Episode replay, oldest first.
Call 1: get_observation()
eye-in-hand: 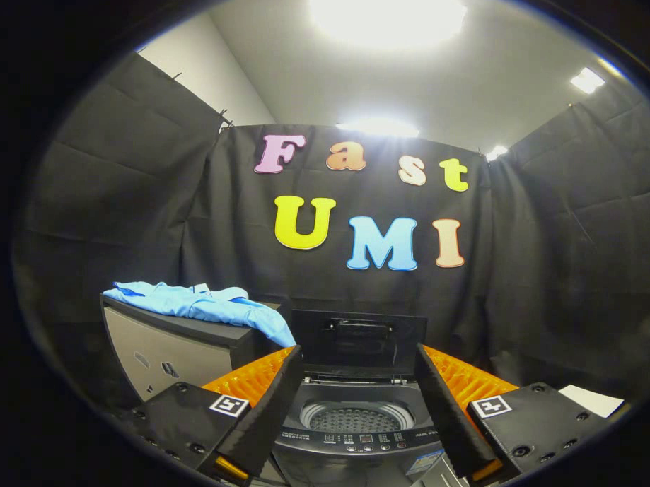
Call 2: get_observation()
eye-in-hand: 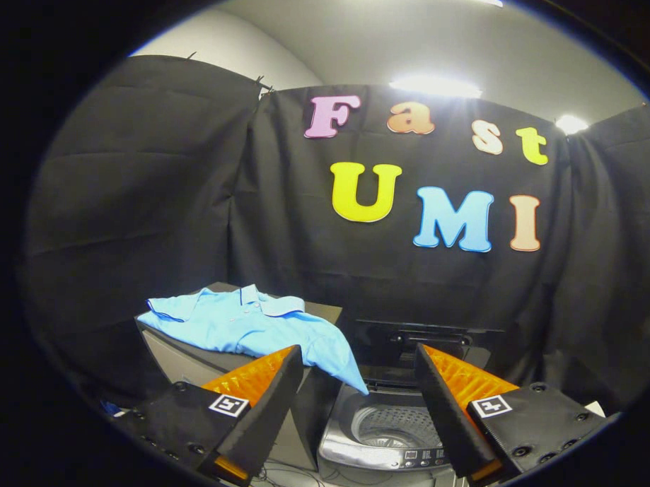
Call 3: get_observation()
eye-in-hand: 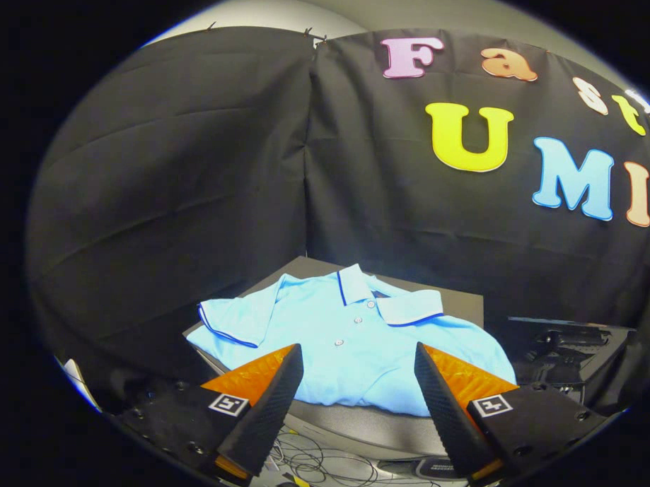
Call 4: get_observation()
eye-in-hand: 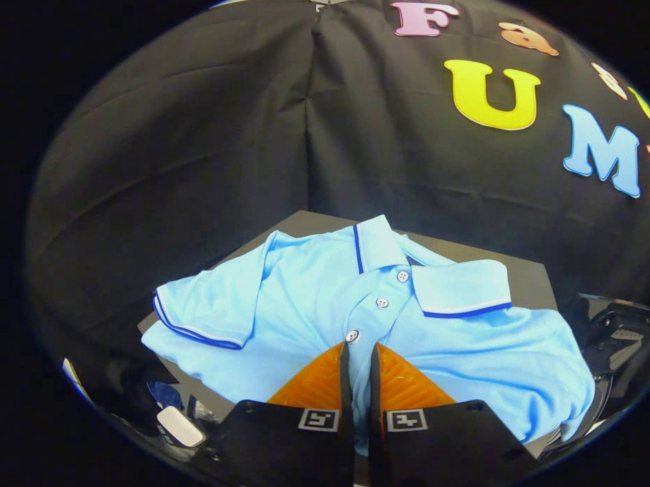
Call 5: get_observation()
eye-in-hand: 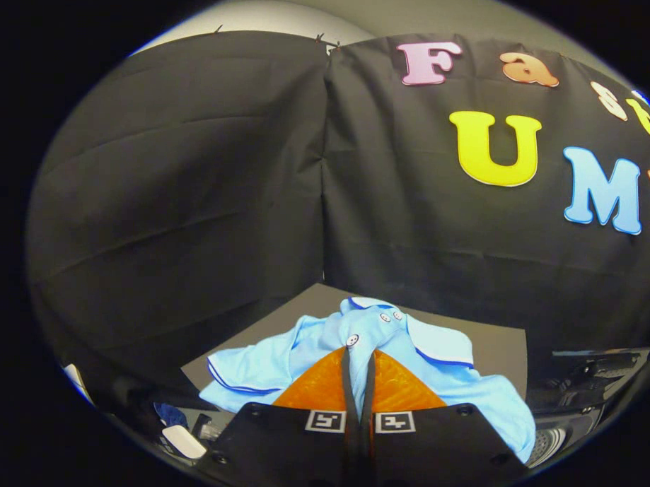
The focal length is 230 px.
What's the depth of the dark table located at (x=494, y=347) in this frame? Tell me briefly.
215mm, roughly.
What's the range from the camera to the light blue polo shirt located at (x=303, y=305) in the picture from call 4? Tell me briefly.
Somewhere near 184mm.
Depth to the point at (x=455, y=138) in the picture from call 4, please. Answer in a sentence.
That's 569mm.
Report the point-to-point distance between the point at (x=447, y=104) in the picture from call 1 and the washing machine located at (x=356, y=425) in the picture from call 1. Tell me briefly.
About 3091mm, straight-line.
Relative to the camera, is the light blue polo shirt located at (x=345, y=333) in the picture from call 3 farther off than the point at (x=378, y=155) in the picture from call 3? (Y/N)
N
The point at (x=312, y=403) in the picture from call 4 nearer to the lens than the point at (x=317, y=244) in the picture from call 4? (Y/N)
Y
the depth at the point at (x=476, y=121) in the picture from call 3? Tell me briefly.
Depth: 586mm.
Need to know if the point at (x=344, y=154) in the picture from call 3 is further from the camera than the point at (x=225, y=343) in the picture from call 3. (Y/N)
Y
